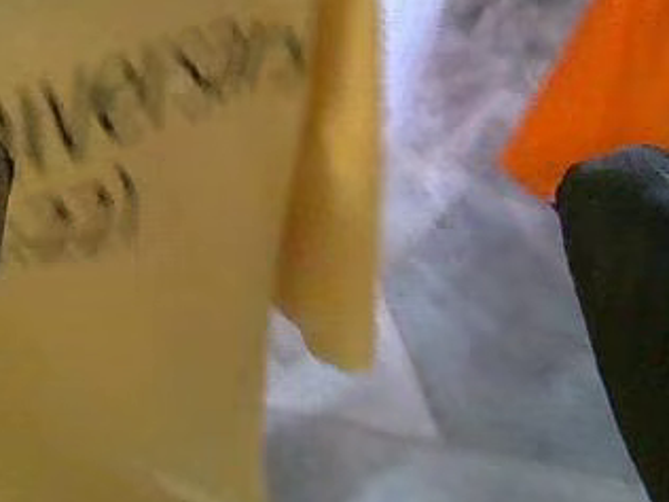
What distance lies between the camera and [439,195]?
1.030 meters

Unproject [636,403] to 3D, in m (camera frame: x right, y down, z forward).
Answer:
(0.029, 0.014, 0.090)

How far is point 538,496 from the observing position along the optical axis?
0.906m

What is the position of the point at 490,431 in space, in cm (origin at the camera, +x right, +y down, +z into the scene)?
(15.0, 17.7, 91.7)

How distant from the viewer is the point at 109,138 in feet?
0.825

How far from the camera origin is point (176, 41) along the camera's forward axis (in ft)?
0.816

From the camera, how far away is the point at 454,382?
923 millimetres

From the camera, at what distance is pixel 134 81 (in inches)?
9.72

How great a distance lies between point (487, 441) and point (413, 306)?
0.492ft

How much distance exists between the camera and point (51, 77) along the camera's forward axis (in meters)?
0.200

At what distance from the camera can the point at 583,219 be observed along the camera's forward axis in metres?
0.101

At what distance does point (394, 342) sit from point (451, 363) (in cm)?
6.1

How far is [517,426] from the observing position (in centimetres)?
92.6

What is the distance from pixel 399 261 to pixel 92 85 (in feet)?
2.448

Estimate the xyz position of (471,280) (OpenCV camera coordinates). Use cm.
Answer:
(14.4, 3.0, 97.9)
